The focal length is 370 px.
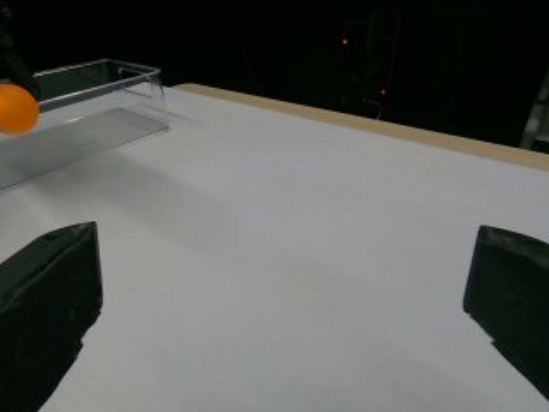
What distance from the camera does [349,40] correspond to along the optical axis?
4.424 ft

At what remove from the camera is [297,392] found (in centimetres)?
18.3

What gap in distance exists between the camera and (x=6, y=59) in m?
0.28

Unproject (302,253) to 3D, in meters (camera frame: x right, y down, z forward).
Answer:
(0.020, 0.034, 0.271)

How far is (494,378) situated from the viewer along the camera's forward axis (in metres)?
0.19

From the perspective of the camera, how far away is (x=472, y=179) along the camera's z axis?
351mm

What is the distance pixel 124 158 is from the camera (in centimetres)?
41.3

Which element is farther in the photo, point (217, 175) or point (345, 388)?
point (217, 175)

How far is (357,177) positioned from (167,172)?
7.49 inches

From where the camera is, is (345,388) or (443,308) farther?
(443,308)

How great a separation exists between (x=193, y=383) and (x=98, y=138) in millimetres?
381

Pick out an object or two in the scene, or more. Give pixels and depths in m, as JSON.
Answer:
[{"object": "ball", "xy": [11, 109], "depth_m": 0.273}]

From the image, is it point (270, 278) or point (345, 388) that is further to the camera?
point (270, 278)

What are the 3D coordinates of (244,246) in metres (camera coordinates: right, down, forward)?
(-0.023, 0.030, 0.279)

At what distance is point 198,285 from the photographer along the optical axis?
24.5 centimetres

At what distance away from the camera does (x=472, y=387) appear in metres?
0.18

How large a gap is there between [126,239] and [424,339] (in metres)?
0.22
